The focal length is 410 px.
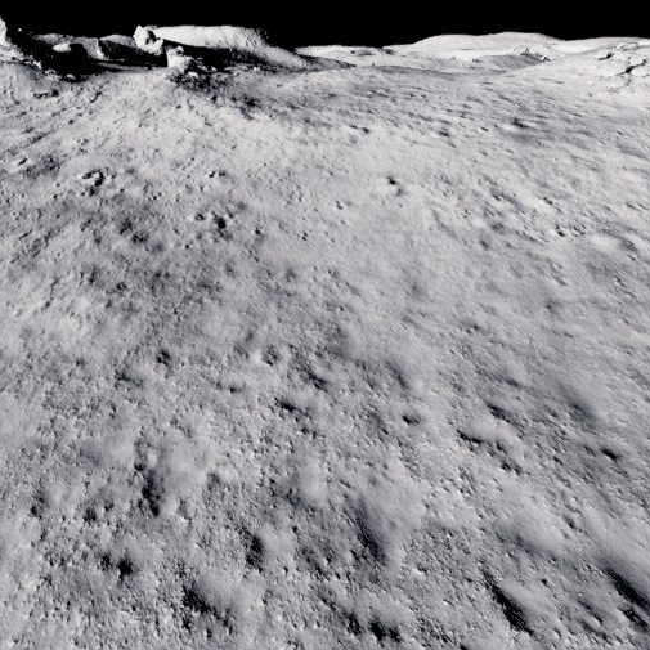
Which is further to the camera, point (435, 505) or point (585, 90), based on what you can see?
point (585, 90)

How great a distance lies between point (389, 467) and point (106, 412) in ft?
20.8

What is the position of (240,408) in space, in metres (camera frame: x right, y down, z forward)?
(-1.88, 1.91, 9.27)

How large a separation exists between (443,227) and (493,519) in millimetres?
11983

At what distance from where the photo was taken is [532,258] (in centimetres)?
1448

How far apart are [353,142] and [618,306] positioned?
17209 millimetres

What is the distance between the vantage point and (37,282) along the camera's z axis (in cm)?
1363

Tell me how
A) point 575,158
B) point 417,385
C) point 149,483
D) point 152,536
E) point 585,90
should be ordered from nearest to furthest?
point 152,536 → point 149,483 → point 417,385 → point 575,158 → point 585,90

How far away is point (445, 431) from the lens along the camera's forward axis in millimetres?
8547

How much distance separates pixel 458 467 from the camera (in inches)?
308

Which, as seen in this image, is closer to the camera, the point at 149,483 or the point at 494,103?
the point at 149,483

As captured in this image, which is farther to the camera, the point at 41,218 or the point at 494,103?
the point at 494,103

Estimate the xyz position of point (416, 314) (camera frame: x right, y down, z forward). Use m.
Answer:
(2.72, -0.27, 12.03)

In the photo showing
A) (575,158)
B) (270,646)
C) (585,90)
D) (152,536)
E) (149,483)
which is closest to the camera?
(270,646)

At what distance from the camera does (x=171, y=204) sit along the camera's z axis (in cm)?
1808

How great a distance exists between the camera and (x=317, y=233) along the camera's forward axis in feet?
52.4

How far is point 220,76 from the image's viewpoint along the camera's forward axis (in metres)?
40.9

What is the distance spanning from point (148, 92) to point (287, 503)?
38.0m

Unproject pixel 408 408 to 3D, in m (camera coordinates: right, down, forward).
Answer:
(1.92, 1.92, 9.13)

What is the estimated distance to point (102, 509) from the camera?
24.4 ft

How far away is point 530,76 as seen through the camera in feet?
109

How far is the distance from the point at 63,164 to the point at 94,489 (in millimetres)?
20013

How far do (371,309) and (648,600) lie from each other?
8.75 meters
